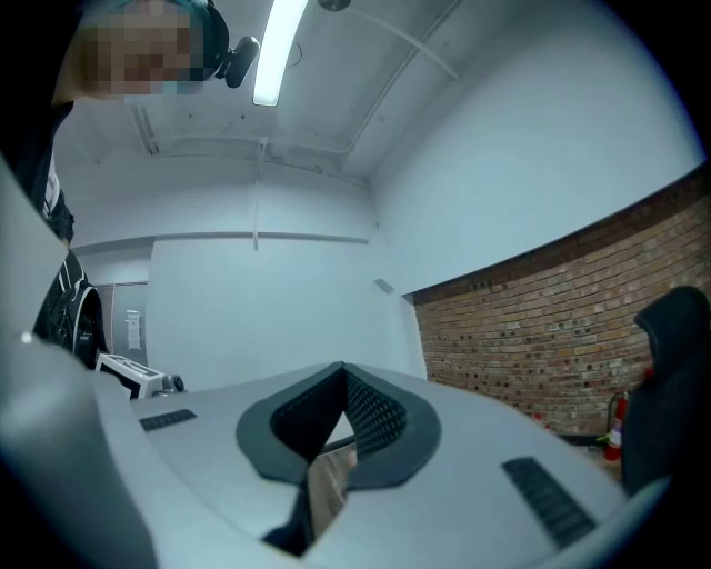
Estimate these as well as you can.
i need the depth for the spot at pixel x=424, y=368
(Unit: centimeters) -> 157.7 cm.
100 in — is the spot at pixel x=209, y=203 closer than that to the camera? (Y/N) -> Y.
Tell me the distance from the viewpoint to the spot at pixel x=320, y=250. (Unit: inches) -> 62.3 in.
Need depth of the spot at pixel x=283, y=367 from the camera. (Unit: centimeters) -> 120.5 cm.
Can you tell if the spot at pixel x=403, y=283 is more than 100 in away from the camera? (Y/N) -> N.
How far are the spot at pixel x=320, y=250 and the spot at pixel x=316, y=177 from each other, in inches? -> 36.8 in.
